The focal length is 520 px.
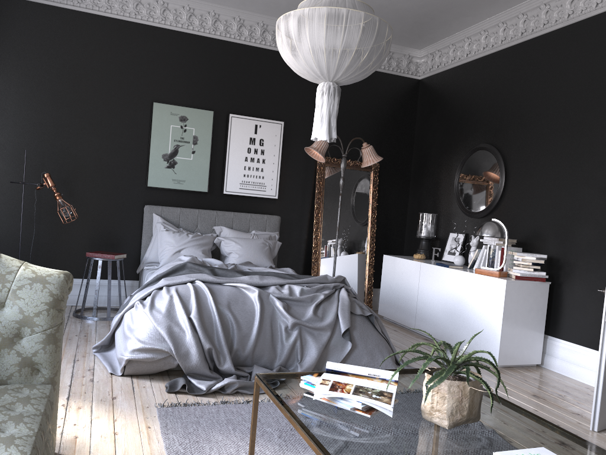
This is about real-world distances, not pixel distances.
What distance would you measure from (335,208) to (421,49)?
2.69m

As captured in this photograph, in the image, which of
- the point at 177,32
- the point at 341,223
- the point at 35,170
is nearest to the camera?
the point at 35,170

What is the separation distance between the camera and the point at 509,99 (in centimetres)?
614

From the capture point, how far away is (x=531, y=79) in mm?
5840

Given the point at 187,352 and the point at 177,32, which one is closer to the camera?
the point at 187,352

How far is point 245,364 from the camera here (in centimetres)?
427

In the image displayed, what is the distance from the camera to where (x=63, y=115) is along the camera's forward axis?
6250 millimetres

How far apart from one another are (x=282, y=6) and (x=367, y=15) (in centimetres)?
377

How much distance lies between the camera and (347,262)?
24.8ft

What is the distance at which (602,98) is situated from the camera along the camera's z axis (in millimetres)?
4982

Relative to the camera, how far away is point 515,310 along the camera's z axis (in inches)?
203

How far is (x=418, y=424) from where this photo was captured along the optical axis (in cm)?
208

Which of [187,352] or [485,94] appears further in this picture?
[485,94]

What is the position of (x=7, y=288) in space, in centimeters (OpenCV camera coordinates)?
(-144, 25, 256)

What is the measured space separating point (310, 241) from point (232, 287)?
301 cm

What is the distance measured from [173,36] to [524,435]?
618 cm

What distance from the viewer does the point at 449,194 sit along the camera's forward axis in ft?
23.3

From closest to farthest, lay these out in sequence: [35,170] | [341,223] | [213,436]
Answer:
1. [213,436]
2. [35,170]
3. [341,223]

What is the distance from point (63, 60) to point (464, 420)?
609 centimetres

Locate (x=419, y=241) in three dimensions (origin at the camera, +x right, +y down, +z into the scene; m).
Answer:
(1.71, 0.05, 7.67)

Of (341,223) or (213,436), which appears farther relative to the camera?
(341,223)

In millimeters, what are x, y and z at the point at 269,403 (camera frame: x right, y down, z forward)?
(-236, 1164, 3703)

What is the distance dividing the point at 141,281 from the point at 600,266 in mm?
4925
